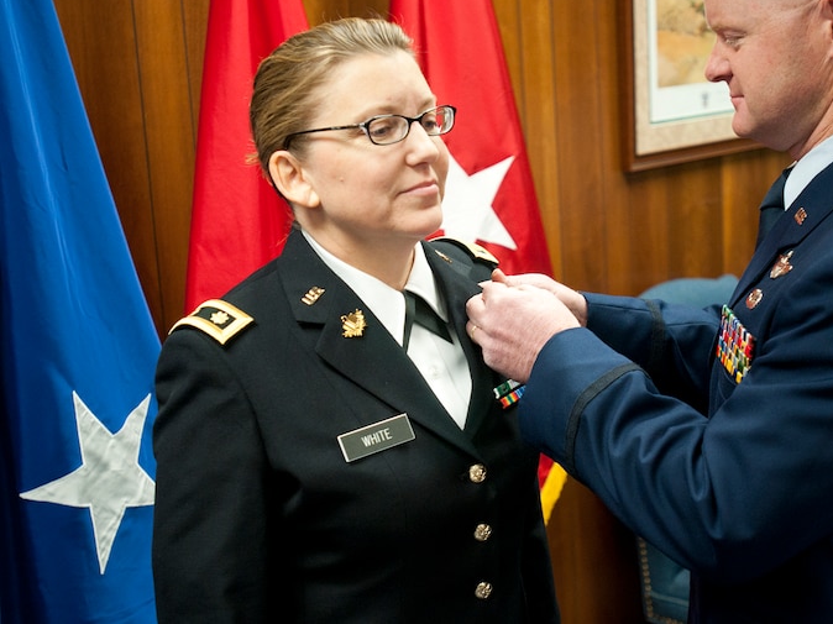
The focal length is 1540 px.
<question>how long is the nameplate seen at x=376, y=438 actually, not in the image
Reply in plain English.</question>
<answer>around 0.07 m</answer>
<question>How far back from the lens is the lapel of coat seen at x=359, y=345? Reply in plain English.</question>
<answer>Somewhere near 1.51 m.</answer>
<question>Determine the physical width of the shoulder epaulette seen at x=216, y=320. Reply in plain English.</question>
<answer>Around 0.04 m, I'd say.</answer>
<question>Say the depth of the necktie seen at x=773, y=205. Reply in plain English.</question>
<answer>About 1.60 m.</answer>
